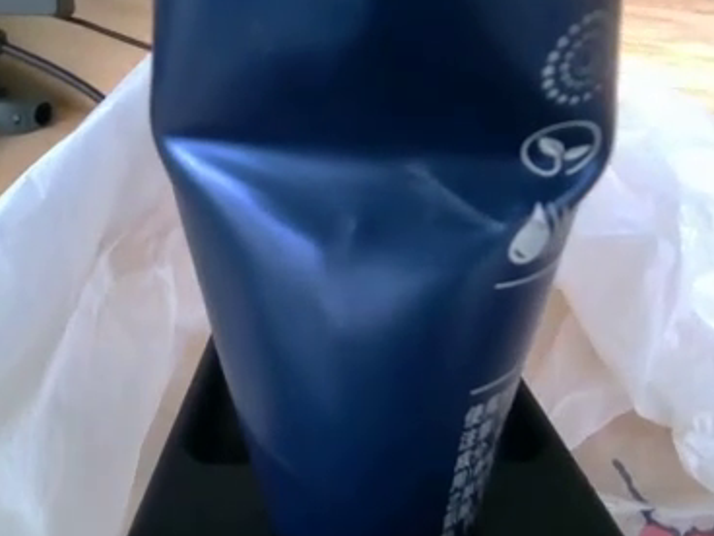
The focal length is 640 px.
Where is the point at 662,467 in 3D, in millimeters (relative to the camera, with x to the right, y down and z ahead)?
(81, 53, 174)

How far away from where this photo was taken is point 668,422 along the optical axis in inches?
6.91

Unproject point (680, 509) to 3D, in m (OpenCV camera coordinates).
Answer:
(0.082, 0.062, 0.168)

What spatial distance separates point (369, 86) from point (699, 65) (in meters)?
0.309

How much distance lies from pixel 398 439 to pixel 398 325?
0.042ft

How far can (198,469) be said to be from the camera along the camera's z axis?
0.247 ft

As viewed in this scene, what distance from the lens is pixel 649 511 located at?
0.550 ft

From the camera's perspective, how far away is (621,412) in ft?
0.593

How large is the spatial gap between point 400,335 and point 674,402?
0.488 ft

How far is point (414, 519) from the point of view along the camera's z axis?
0.064 m

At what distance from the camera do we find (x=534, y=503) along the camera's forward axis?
7.5 cm

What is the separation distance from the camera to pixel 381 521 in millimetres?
63

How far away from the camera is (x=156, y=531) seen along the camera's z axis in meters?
0.067

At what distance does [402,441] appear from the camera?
0.190 feet

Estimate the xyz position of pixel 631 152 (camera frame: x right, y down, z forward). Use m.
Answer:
(0.063, -0.026, 0.154)
